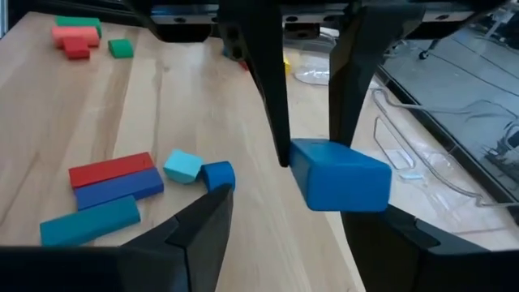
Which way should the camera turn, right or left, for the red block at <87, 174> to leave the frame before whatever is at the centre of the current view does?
right

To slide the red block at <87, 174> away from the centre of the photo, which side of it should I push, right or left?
right

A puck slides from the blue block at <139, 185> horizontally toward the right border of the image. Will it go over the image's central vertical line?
yes

